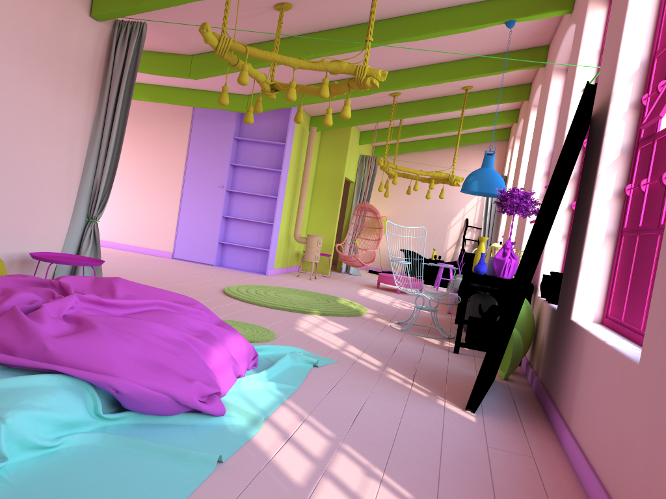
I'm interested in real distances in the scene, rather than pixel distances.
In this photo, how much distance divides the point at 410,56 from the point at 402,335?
4212 mm

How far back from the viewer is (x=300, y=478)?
96.7 inches

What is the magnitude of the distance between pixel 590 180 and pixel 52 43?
4.53 meters

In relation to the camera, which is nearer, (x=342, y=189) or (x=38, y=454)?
(x=38, y=454)

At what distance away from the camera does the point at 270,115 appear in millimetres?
10328

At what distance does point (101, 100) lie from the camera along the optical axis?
572 centimetres

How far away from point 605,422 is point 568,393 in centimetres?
88

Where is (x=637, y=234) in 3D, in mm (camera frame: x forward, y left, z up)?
(3445, -1820, 127)

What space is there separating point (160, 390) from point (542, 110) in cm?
678

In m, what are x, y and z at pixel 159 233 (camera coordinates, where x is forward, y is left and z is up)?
(10.58, 3.19, 0.41)

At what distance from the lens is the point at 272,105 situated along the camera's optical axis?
30.3ft

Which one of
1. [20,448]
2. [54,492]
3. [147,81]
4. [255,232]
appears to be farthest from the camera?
[255,232]

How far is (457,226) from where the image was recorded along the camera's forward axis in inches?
582

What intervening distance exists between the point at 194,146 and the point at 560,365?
8073 mm

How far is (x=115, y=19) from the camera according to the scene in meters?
5.77

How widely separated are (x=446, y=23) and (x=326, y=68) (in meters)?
2.41

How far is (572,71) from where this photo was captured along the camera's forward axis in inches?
223

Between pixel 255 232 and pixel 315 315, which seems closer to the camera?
pixel 315 315

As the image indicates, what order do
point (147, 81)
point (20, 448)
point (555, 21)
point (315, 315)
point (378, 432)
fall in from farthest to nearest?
point (147, 81)
point (555, 21)
point (315, 315)
point (378, 432)
point (20, 448)

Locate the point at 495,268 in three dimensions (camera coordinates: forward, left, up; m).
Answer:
(5.87, -1.66, -0.13)

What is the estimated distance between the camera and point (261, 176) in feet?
34.1

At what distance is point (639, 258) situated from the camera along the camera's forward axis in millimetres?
3360

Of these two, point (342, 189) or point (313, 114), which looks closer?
point (313, 114)
